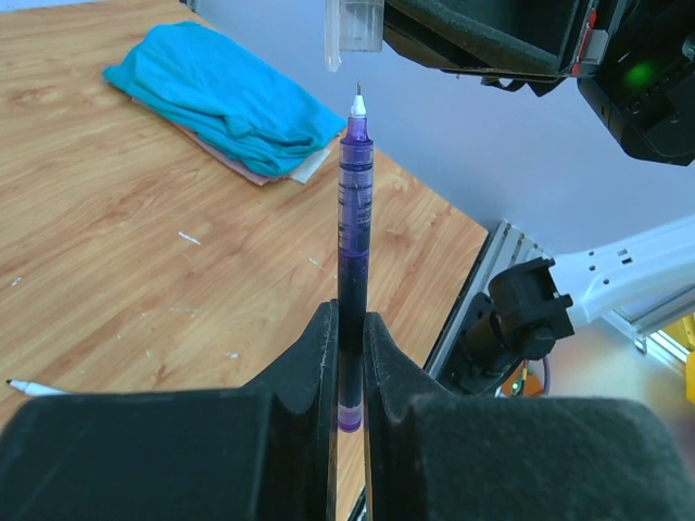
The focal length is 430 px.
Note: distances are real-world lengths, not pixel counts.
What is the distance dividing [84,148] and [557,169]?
660mm

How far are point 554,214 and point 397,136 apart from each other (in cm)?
30.1

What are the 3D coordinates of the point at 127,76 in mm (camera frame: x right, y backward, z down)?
(-287, -531, -238)

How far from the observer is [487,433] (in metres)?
0.033

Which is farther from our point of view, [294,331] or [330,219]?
[330,219]

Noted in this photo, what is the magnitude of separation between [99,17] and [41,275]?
1.533 ft

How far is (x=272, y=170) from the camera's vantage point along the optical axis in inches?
20.85

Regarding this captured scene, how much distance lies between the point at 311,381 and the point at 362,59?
0.731m

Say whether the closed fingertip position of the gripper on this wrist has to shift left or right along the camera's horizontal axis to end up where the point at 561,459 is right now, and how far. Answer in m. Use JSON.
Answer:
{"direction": "right", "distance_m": 0.016}

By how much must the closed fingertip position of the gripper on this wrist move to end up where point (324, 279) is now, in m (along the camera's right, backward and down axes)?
(-0.035, -0.358, -0.001)

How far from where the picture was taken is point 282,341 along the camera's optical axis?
0.435 m

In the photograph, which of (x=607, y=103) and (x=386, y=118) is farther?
(x=386, y=118)

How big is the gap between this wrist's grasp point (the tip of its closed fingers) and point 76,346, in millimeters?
312

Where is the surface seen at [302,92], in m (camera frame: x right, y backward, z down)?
(-0.082, -0.666, -0.270)

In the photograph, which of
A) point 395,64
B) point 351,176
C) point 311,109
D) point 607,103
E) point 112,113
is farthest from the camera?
point 395,64

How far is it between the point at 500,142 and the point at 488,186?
7.9 cm

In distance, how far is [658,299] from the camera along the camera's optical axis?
685 mm

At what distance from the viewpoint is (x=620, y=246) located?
40.3 centimetres

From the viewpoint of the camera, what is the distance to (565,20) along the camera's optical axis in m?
0.129

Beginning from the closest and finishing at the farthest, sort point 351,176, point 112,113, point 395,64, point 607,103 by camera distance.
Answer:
point 351,176 < point 607,103 < point 112,113 < point 395,64

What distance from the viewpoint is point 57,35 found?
0.566 metres

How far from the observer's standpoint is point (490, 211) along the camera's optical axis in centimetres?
76.1

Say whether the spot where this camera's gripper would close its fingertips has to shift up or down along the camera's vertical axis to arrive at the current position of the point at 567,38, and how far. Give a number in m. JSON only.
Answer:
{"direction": "up", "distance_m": 0.089}

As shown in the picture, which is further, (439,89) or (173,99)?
(439,89)

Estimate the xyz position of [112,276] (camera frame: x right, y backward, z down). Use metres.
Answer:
(-0.230, -0.401, 0.011)

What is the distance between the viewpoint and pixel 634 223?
664mm

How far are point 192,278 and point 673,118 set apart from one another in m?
0.407
